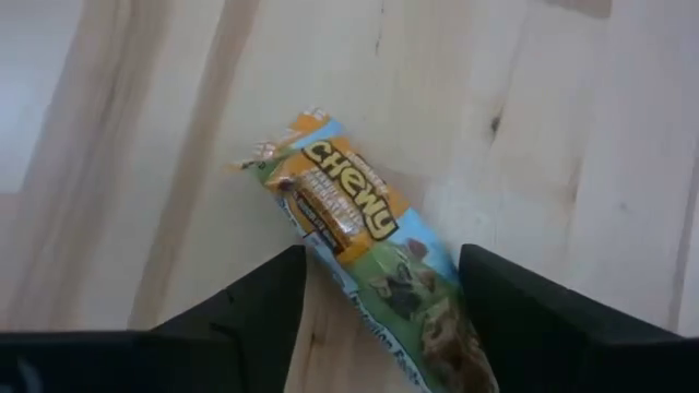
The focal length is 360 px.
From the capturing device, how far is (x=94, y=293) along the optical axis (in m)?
0.11

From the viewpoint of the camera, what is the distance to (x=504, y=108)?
0.405 ft

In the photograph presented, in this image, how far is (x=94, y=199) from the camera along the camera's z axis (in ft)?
0.37

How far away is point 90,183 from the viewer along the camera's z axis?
0.11m

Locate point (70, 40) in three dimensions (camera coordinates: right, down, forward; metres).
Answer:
(-0.092, -0.052, 0.115)

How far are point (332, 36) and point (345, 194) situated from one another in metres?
0.06

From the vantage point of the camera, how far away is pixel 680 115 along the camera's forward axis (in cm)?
12.7

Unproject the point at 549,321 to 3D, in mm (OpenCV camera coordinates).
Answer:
(37, 23, 65)

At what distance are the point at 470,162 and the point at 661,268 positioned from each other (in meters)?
0.08

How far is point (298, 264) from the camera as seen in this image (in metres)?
0.10

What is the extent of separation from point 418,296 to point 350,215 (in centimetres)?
2.9

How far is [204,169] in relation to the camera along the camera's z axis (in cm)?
11.5

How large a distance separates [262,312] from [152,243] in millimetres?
63

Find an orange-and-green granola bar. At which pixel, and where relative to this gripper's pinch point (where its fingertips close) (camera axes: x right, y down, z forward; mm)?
(344, 213), offset (-12, -15, -12)

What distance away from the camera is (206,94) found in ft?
0.38
